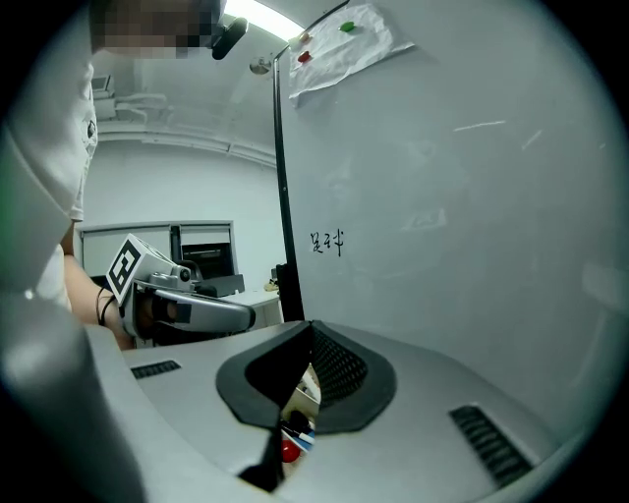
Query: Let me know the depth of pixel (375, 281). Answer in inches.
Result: around 5 inches
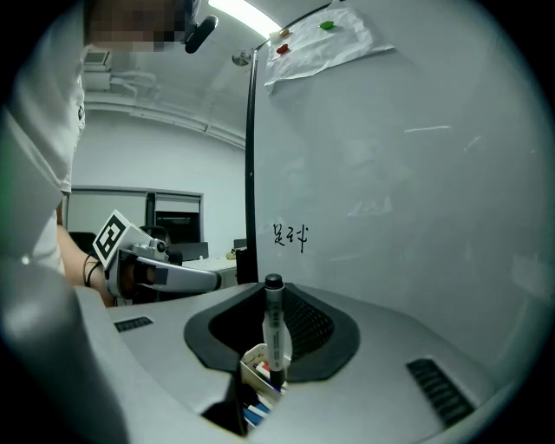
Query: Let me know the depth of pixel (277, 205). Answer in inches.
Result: around 6 inches
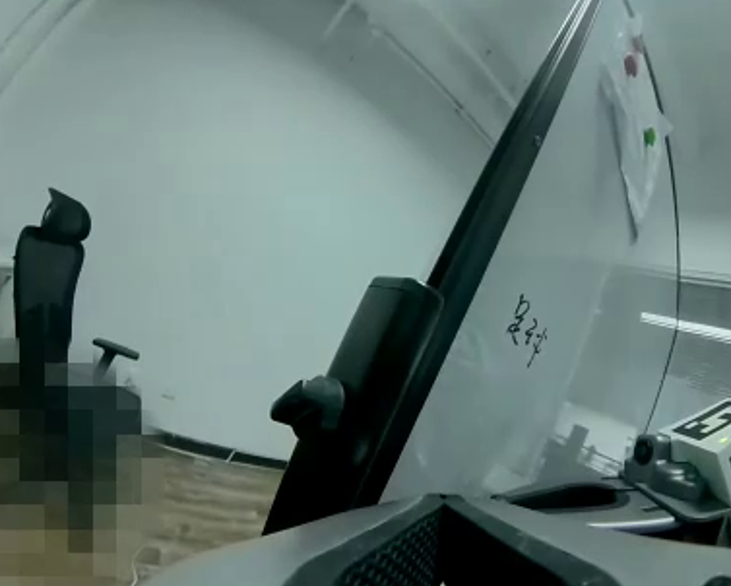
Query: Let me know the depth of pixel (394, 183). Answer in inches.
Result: around 89 inches
